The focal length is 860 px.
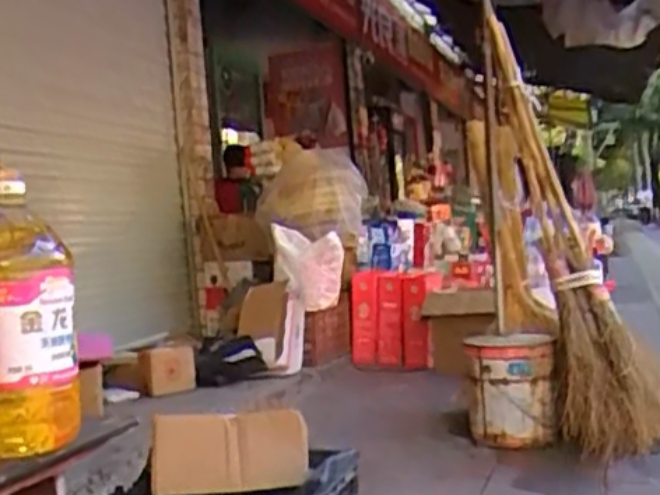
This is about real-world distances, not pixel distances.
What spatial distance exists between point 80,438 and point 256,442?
40.8 cm

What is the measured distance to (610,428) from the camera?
8.078 feet

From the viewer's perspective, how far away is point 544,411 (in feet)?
8.493

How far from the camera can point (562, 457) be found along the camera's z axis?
8.299 feet

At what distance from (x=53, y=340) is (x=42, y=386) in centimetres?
5.8

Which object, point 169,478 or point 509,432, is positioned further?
point 509,432

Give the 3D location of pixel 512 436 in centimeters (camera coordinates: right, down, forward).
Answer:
(56.1, 58.3, 266.2)

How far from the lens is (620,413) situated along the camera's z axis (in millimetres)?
2447

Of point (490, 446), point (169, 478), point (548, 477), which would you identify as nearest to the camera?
point (169, 478)

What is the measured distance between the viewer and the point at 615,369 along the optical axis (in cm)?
247.1

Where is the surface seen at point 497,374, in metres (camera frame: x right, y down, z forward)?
(0.514, 0.390, 2.663)

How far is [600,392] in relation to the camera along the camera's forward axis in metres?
2.428

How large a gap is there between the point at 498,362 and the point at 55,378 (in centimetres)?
179.7

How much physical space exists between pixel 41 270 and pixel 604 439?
187.9cm

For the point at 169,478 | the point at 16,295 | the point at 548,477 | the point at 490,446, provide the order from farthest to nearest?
the point at 490,446
the point at 548,477
the point at 169,478
the point at 16,295

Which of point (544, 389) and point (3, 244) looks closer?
point (3, 244)

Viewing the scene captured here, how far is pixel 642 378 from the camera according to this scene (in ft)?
8.058

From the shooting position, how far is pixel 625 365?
8.008ft

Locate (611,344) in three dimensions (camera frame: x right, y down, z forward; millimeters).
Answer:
(820, 283, 2519)

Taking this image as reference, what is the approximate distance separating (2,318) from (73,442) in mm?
190

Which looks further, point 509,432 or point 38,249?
point 509,432

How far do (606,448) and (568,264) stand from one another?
65.8 centimetres

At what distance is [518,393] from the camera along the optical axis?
2.643 metres
